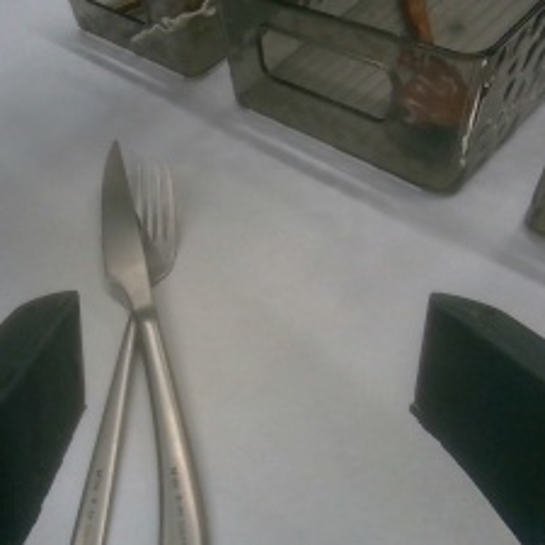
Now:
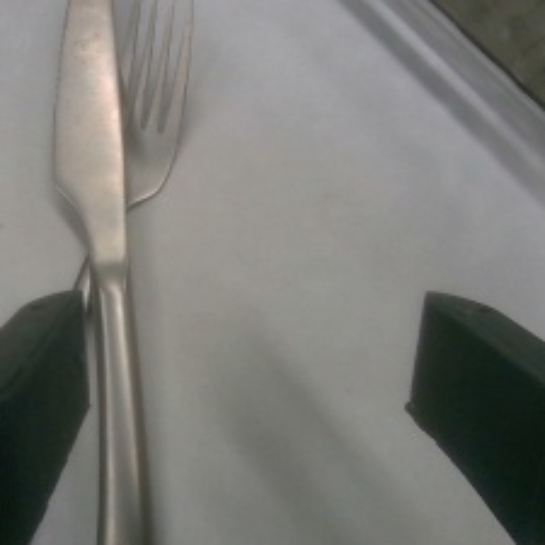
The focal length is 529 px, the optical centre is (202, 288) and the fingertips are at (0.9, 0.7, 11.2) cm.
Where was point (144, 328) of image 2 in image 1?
[172, 347]
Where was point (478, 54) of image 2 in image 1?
[348, 156]
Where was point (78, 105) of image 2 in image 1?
[114, 230]
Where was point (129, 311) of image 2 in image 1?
[160, 337]
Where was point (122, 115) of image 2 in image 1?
[140, 232]
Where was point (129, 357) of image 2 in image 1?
[163, 362]
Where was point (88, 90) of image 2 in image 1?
[118, 222]
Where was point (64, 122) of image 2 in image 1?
[108, 243]
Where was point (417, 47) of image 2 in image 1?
[312, 162]
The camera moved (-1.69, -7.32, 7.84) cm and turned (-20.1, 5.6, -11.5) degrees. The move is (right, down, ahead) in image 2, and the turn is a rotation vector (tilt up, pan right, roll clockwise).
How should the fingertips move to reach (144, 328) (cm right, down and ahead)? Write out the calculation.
Match in image 1: (172, 347)
Lens distortion: small
Corrected for the turn = (172, 347) rotated by (20.1, -5.6, 11.5) degrees = (126, 146)
Parallax in y = 146 - 328 = -182 px
Pixels from centre = 146 - 288 = -142 px
Depth = (focal length * move down - pixels from centre * move ahead) / parallax = (529 * (-7.32) - (-142) * 7.84) / (-182) = (-3872.28 - (-1113.28)) / (-182) = -2759 / (-182) = 15.2 cm
Right of the camera = (x - centre x) * depth / focal length = (144 - 202) * 15.2 / 529 = -1.7 cm
Down from the camera = (y - centre y) * depth / focal length = (328 - 288) * 15.2 / 529 = 1.1 cm
From the fingertips = (right, down, depth) - fingertips = (-1.7, 1.1, 15.2) - (0.9, 0.7, 11.2) = (-2.6, 0.4, 4.0) cm
Between the fingers? no
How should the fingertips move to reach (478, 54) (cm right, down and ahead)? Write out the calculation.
Match in image 1: (348, 156)
Lens distortion: small
Corrected for the turn = (348, 156) rotated by (20.1, -5.6, 11.5) degrees = (358, -28)
Parallax in x = 358 - 478 = -120 px
Pixels from centre = 358 - 202 = 156 px
Depth = (focal length * move right - pixels from centre * move ahead) / parallax = (529 * (-1.69) - 156 * 7.84) / (-120) = (-894.01 - 1223.04) / (-120) = -2117.05 / (-120) = 17.6 cm
Right of the camera ~ 9.3 cm
Down from the camera ~ -7.9 cm
From the fingertips = (right, down, depth) - fingertips = (9.3, -7.9, 17.6) - (0.9, 0.7, 11.2) = (8.4, -8.6, 6.4) cm
Between the fingers? no
